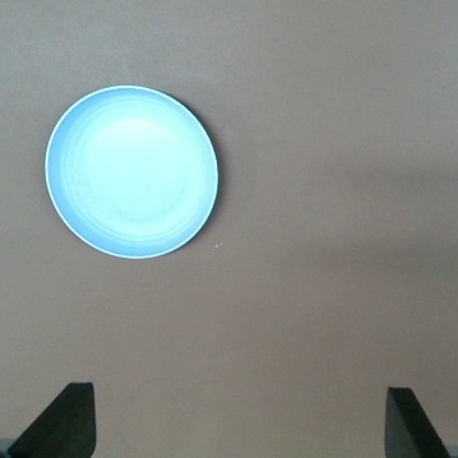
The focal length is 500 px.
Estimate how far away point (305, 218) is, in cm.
60.1
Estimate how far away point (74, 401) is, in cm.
13.6
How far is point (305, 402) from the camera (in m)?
0.655
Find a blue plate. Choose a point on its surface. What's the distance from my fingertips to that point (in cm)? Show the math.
Where the fingertips would meet: pixel (240, 415), depth ≈ 16.4 cm
Blue plate: pixel (130, 156), depth ≈ 58.1 cm
Ahead = object depth - fingertip depth = 58.1 - 16.4 = 41.7 cm
Right of the fingertips ≈ -15.5 cm
Down from the fingertips ≈ -14.7 cm
Total distance = √(ahead² + right² + down²) = √(41.7² + (-15.5)² + (-14.7)²) = 46.9 cm
